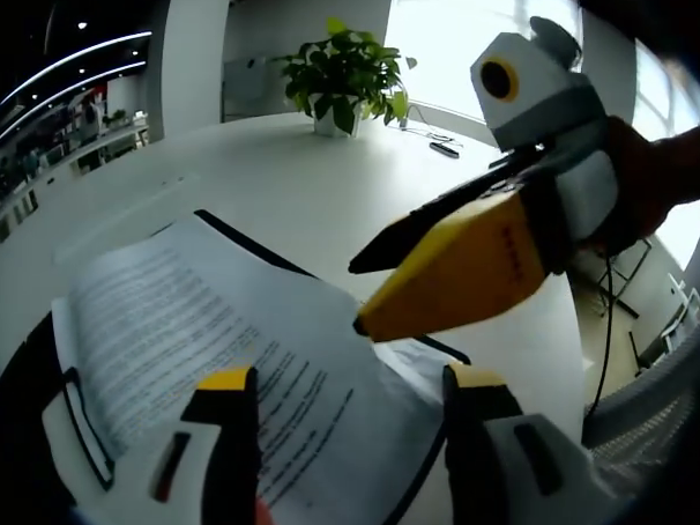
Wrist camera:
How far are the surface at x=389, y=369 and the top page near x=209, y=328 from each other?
Approximately 11.3 cm.
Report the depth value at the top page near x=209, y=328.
Approximately 13.3 cm.
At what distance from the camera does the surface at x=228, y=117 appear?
Approximately 268.4 cm.
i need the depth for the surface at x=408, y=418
Approximately 10.4 cm.
